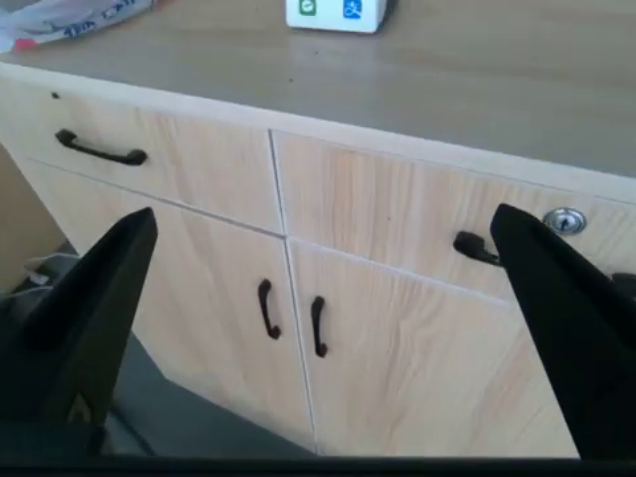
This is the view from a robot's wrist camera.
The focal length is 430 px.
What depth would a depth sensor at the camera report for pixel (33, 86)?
43.1 cm
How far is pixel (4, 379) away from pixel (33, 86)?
47.5 cm
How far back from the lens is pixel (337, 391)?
62.3 cm
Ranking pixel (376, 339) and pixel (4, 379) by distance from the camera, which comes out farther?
pixel (376, 339)
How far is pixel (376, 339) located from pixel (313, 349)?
10.7 cm
